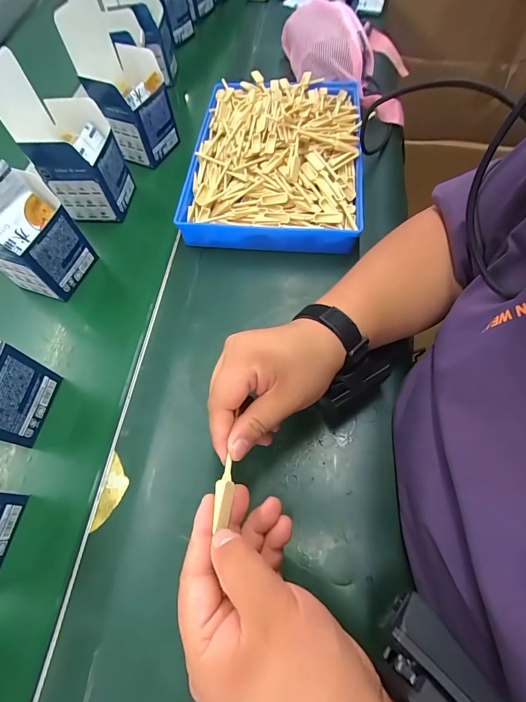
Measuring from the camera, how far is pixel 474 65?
0.828 metres

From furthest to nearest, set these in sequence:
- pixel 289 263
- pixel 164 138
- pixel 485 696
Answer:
pixel 164 138
pixel 289 263
pixel 485 696

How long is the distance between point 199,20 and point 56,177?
66.7 centimetres

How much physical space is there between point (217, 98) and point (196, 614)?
0.620 meters

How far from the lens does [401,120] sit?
1.759ft

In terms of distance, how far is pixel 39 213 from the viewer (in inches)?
15.09

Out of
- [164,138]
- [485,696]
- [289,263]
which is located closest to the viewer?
[485,696]

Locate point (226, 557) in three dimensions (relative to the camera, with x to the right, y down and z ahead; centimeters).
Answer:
(-2.1, 11.8, 20.0)

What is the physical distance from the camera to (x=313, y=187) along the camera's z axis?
0.439 meters

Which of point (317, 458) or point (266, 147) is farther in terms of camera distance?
point (266, 147)

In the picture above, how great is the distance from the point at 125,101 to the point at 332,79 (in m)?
0.318

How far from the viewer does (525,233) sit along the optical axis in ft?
0.804

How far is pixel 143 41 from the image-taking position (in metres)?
0.549

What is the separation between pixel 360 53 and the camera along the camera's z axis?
1.762ft

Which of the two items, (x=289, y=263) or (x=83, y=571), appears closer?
(x=83, y=571)

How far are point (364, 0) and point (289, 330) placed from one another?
0.846 metres

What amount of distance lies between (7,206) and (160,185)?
25.0cm

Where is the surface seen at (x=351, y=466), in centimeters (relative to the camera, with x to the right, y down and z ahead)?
(8.2, 10.7, 32.7)

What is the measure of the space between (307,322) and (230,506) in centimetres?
15.3

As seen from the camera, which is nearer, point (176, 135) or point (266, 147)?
point (266, 147)

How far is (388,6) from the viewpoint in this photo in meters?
0.692

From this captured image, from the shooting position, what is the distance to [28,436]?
34.7 cm

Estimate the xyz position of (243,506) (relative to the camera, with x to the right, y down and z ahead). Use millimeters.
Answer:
(-14, 108, 243)
